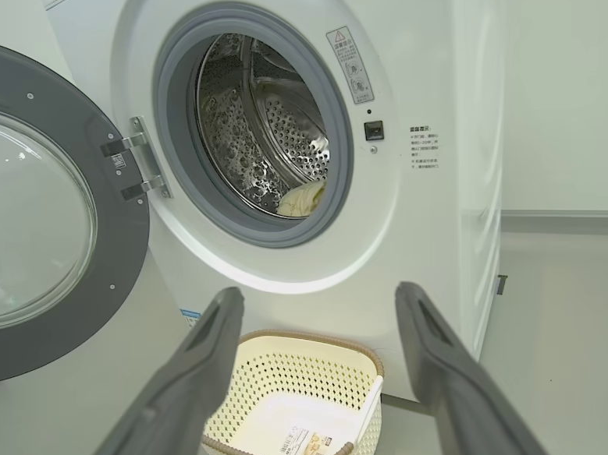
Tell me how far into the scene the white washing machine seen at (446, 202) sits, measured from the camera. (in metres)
0.418 metres

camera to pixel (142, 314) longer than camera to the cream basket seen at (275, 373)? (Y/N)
Y

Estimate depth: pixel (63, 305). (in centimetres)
57.5 centimetres

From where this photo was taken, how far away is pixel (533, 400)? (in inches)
23.2 inches

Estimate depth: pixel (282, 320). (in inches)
26.4 inches

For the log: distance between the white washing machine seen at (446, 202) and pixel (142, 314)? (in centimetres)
97.2 centimetres

